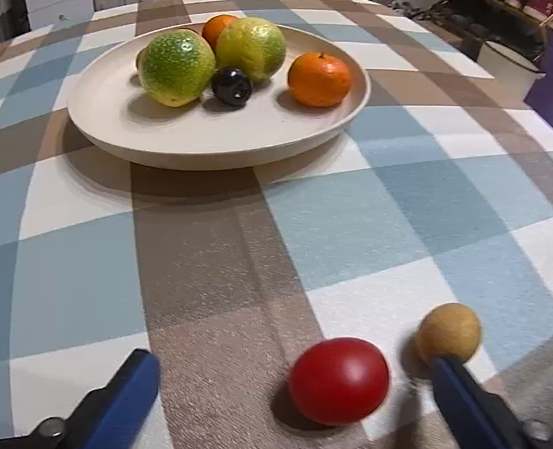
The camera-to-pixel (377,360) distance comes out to 10.0 centimetres.
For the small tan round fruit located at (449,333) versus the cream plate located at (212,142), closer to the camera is the small tan round fruit.
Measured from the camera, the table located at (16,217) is 15.7 centimetres away.
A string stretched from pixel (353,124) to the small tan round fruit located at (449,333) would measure 15.6 centimetres.
